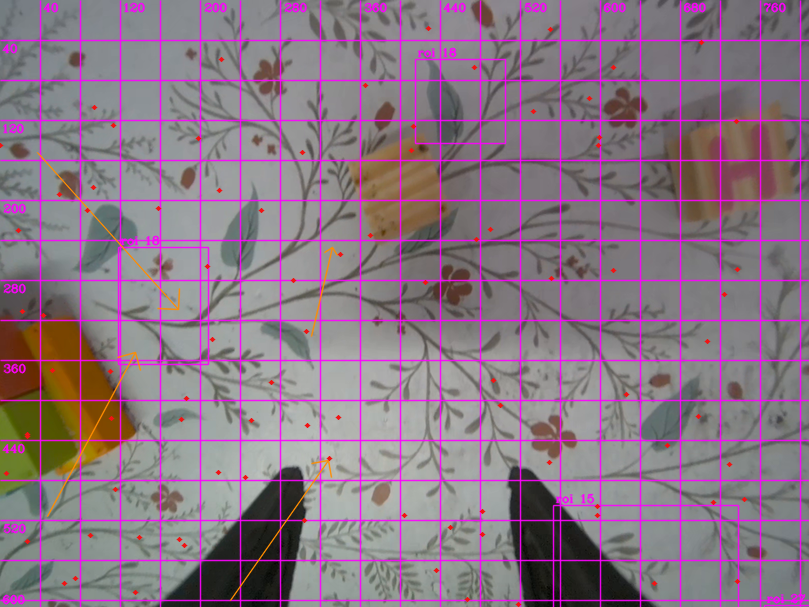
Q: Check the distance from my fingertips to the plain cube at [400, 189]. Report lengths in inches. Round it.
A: 4 inches
